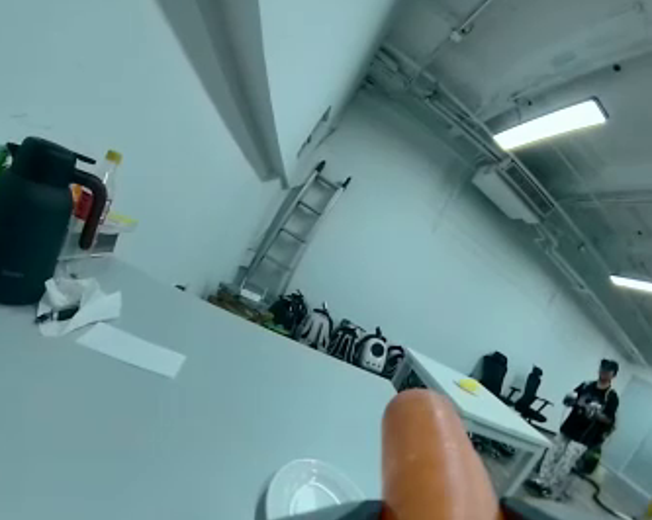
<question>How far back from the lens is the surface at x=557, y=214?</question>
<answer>3604 mm.</answer>
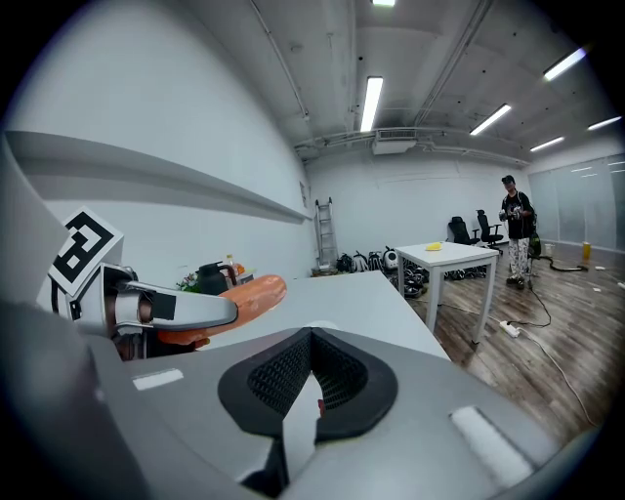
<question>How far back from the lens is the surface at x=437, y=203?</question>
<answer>3200 mm.</answer>
